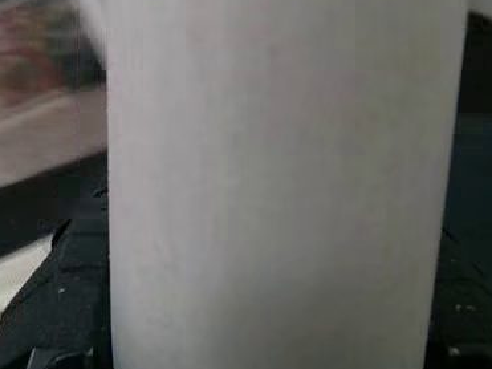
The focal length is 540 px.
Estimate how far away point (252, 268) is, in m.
0.053
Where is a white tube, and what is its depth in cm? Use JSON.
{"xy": [292, 134], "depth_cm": 5.2}
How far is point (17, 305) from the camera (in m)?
0.066
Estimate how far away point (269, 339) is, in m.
0.054
